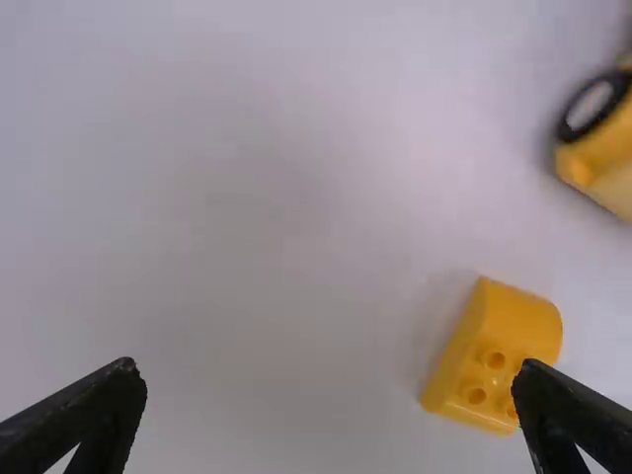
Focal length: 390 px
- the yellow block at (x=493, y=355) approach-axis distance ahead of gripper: 0.04 m
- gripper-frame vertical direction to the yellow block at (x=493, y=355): Down
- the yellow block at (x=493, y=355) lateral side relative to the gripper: Right
